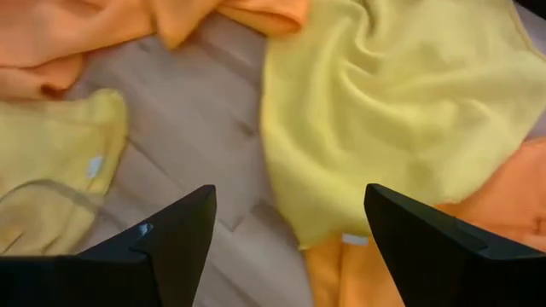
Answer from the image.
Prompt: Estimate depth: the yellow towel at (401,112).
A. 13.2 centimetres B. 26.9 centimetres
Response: B. 26.9 centimetres

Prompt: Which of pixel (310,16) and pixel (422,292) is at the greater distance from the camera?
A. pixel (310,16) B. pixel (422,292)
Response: A. pixel (310,16)

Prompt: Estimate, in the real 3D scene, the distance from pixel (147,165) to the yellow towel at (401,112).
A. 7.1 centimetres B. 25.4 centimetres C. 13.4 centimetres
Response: B. 25.4 centimetres

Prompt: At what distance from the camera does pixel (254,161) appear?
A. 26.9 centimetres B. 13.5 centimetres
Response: A. 26.9 centimetres

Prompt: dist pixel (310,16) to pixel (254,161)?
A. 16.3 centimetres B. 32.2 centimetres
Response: A. 16.3 centimetres

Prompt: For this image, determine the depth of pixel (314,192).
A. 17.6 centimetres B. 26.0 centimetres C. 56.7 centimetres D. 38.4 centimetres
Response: B. 26.0 centimetres

